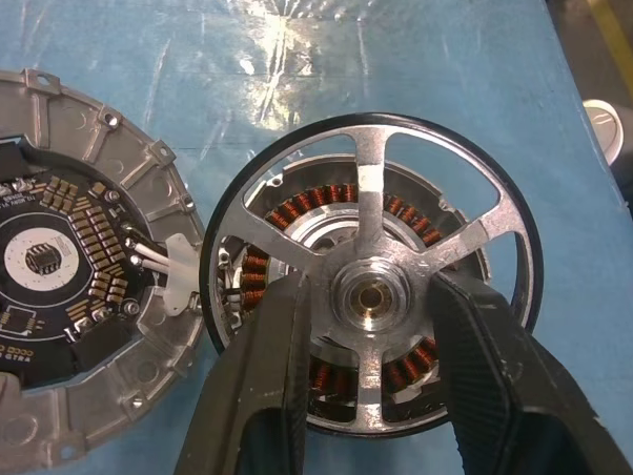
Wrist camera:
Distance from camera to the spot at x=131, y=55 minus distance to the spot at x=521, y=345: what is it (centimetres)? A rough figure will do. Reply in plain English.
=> Measured from the camera, the spot at x=131, y=55 sits behind the spot at x=521, y=345 by 15 centimetres.
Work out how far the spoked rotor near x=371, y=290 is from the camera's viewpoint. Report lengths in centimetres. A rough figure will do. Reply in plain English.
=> By my estimate, the spoked rotor near x=371, y=290 is 10 centimetres from the camera.
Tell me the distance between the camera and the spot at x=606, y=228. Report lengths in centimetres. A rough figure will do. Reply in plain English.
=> The range from the camera to the spot at x=606, y=228 is 20 centimetres.
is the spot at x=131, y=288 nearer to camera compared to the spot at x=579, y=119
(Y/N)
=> Y
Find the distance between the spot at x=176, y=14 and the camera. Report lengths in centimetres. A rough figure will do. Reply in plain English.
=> The distance between the lens and the spot at x=176, y=14 is 23 centimetres.
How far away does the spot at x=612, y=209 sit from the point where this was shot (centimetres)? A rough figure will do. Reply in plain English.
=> The estimated depth of the spot at x=612, y=209 from the camera is 20 centimetres.
